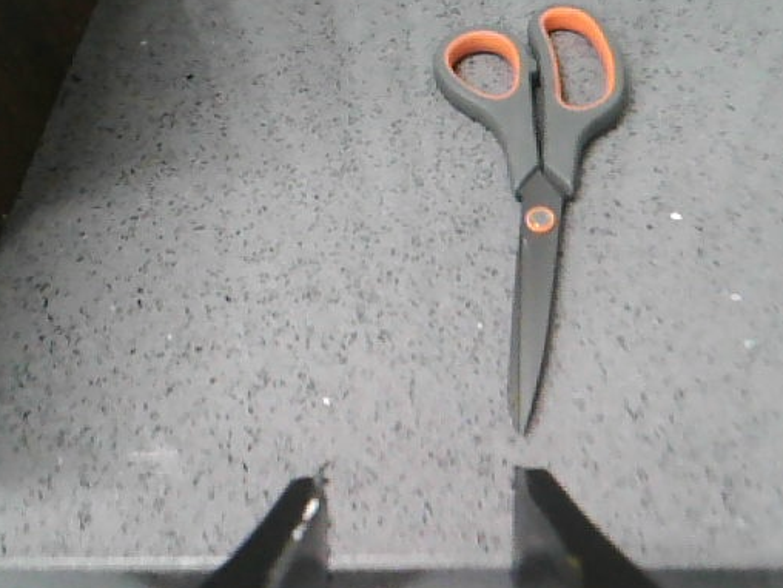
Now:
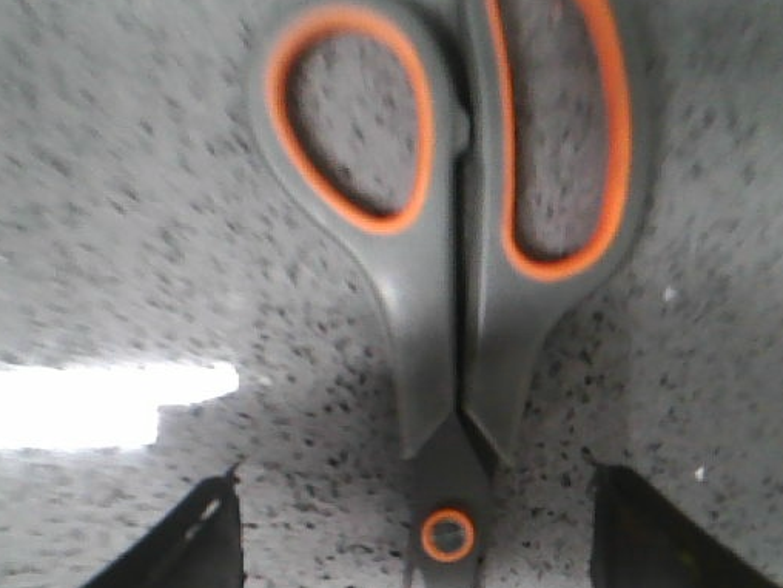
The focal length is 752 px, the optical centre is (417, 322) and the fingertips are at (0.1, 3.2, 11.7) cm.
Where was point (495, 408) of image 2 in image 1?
[560, 160]
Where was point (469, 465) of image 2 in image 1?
[548, 189]
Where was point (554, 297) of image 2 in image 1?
[584, 116]
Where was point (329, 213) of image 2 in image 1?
[473, 96]
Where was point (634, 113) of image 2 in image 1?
[615, 56]
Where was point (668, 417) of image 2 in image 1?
[661, 185]
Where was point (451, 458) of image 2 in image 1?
[538, 187]
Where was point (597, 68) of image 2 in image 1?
[596, 50]
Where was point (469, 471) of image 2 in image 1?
[548, 192]
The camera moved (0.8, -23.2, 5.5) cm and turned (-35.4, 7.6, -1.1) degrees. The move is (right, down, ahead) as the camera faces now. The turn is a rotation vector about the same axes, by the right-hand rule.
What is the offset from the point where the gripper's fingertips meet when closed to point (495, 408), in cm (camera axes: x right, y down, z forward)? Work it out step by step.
Same point in image 1: (560, 160)
Lens distortion: small
Without the rotation = (560, 160) rotated by (35.4, -7.6, 1.1) degrees = (505, -484)
Shift in y = -484 − 408 = -892 px
Pixels from centre = -484 − 322 = -806 px
Depth = (focal length × move down − pixels from centre × move ahead) / shift = (752 × (-23.2) − (-806) × 5.5) / (-892) = (-17446.4 − (-4433)) / (-892) = -13013.4 / (-892) = 14.6 cm
Right of the camera = (x − centre x) × depth / focal length = (495 − 417) × 14.6 / 752 = 1.5 cm
Down from the camera = (y − centre y) × depth / focal length = (408 − 322) × 14.6 / 752 = 1.7 cm
Offset = (right, down, depth) − fingertips = (1.5, 1.7, 14.6) − (0.1, 3.2, 11.7) = (1.4, -1.5, 2.9) cm
Is that point where the fingertips would close? no
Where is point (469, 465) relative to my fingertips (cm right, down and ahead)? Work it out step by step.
Same point in image 1: (548, 189)
Lens distortion: small
Without the rotation = (548, 189) rotated by (35.4, -7.6, 1.1) degrees = (484, -429)
Shift in y = -429 − 465 = -894 px
Pixels from centre = -429 − 322 = -751 px
Depth = (focal length × move down − pixels from centre × move ahead) / shift = (752 × (-23.2) − (-751) × 5.5) / (-894) = (-17446.4 − (-4130.5)) / (-894) = -13315.9 / (-894) = 14.9 cm
Right of the camera = (x − centre x) × depth / focal length = (469 − 417) × 14.9 / 752 = 1.0 cm
Down from the camera = (y − centre y) × depth / focal length = (465 − 322) × 14.9 / 752 = 2.8 cm
Offset = (right, down, depth) − fingertips = (1.0, 2.8, 14.9) − (0.1, 3.2, 11.7) = (0.9, -0.4, 3.2) cm
Is that point where the fingertips would close? no
